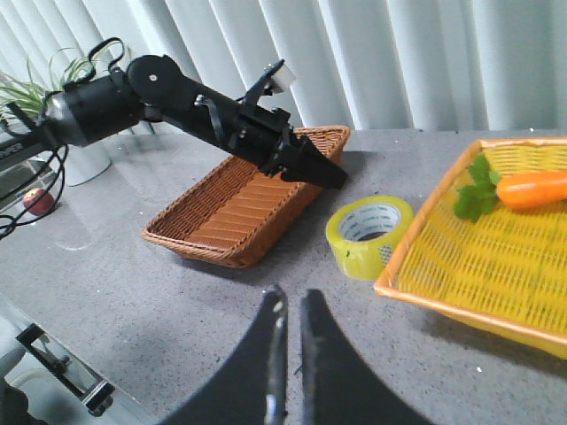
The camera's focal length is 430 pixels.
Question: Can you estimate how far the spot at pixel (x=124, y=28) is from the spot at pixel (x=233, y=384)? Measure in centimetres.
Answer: 126.5 centimeters

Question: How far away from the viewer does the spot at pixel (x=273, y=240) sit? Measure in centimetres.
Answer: 63.5 centimeters

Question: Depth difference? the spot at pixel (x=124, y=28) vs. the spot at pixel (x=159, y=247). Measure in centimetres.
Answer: 37.4 centimeters

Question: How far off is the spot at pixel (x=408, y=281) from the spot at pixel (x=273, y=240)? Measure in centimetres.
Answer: 24.4 centimeters

